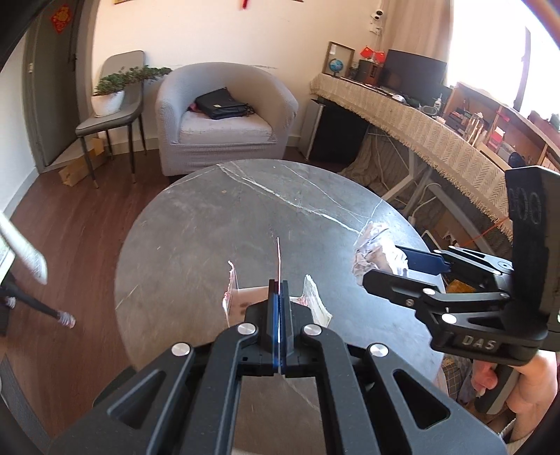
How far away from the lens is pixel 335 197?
1.267 ft

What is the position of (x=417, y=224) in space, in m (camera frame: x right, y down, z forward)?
(0.826, -0.043, 1.088)

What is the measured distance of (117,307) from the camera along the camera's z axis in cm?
17.4

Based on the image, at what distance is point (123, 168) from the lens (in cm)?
119.7

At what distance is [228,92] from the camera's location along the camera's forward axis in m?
1.181

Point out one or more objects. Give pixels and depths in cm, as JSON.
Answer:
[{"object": "beige fringed cloth", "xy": [420, 128], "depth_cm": 71.0}]

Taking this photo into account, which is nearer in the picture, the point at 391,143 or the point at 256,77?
the point at 256,77

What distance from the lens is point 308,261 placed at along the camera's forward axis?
0.888ft

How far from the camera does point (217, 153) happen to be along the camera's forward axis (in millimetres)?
1013

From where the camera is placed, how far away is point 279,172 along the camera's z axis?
0.411m

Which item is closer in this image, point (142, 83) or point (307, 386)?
point (307, 386)

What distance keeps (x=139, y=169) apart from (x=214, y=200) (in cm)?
129.3

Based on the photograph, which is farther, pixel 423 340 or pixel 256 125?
pixel 256 125

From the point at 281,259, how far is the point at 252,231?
58 millimetres

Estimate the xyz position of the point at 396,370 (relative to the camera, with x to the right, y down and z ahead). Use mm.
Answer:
(40, 47, 53)

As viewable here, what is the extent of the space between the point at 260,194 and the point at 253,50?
145.0cm

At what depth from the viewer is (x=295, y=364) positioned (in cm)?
6.6

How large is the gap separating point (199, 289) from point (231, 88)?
4.653 ft
